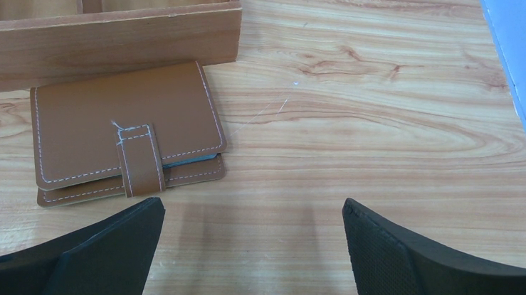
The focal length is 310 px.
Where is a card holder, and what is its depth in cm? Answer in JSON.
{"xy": [124, 131], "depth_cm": 17.5}
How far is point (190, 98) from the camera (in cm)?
19.4
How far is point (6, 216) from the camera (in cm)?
16.9
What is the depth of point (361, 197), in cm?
20.3
